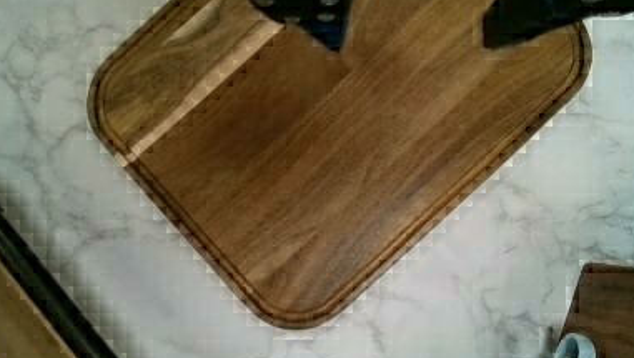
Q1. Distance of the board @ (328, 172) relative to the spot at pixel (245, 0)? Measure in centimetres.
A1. About 18.0 centimetres.

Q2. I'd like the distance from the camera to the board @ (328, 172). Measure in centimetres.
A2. About 45.5 centimetres.

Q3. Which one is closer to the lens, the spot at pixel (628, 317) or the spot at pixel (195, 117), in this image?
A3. The spot at pixel (628, 317).

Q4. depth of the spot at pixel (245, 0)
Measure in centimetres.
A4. About 47.9 centimetres.

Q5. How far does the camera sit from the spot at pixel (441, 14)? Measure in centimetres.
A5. About 46.6 centimetres.

